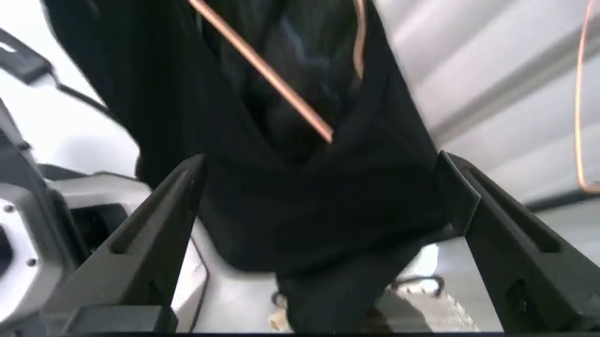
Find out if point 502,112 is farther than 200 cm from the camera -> no
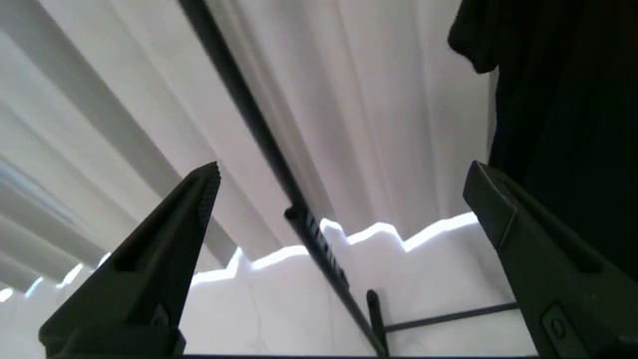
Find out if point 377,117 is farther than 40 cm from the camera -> yes
